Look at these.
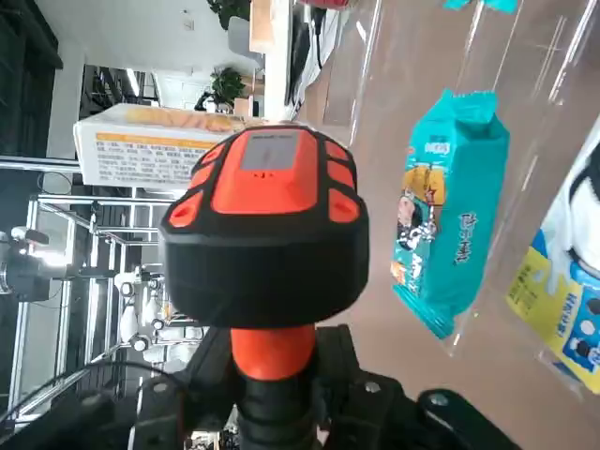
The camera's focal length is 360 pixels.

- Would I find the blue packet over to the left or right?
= right
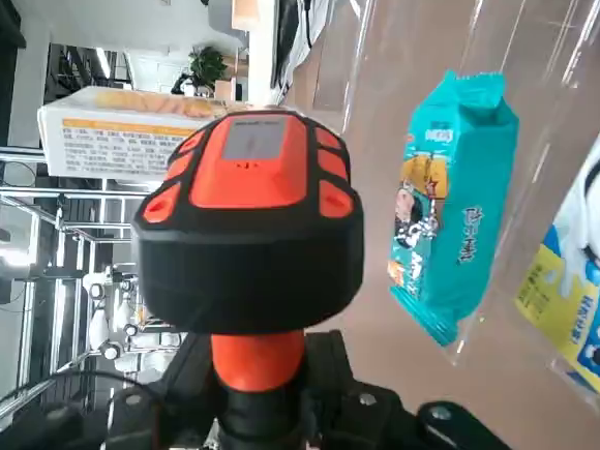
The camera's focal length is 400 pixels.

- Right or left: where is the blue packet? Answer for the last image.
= right
